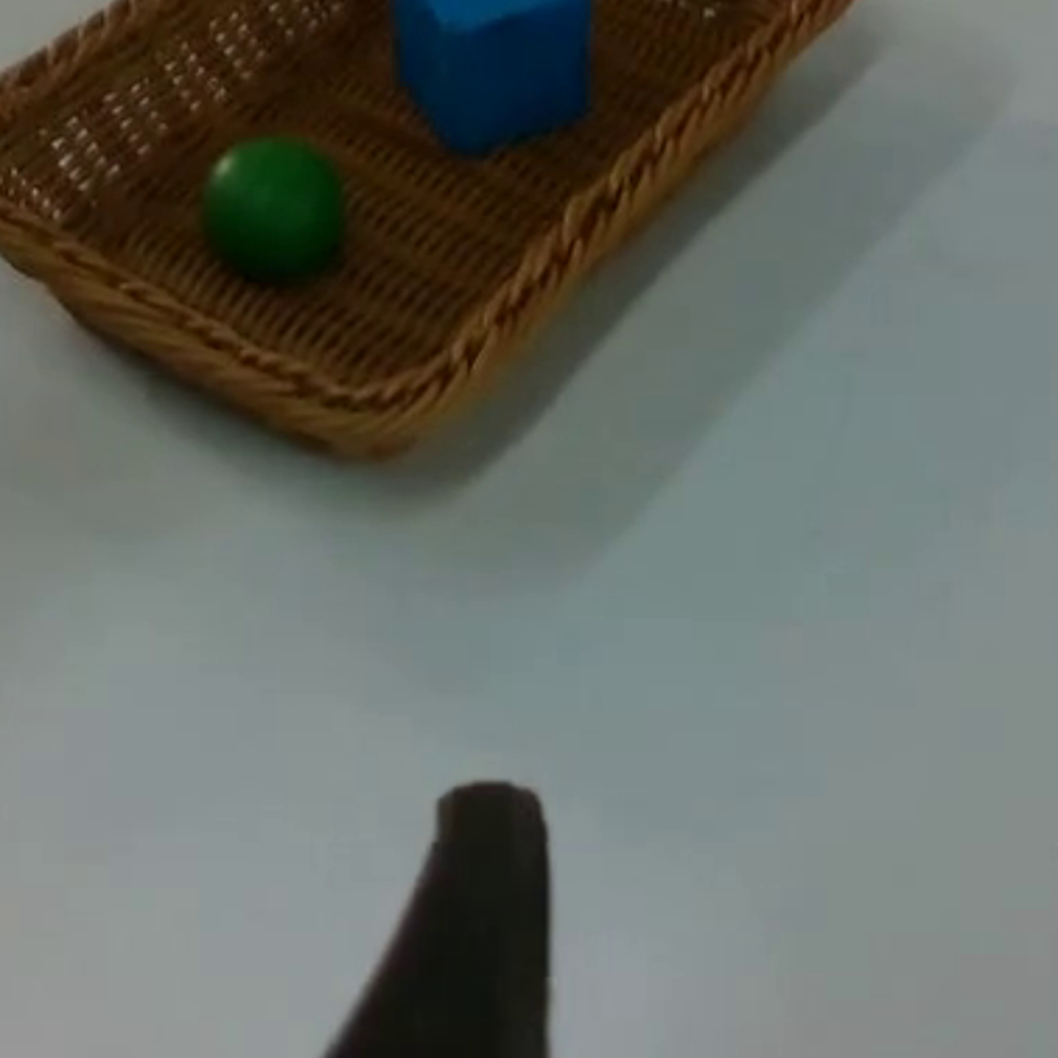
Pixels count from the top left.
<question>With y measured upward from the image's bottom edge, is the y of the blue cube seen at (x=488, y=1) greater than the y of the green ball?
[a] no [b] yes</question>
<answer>b</answer>
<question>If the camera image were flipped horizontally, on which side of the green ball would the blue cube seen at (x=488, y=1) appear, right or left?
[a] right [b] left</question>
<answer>b</answer>
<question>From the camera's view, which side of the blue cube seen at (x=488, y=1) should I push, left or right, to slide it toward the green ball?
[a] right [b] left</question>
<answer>a</answer>
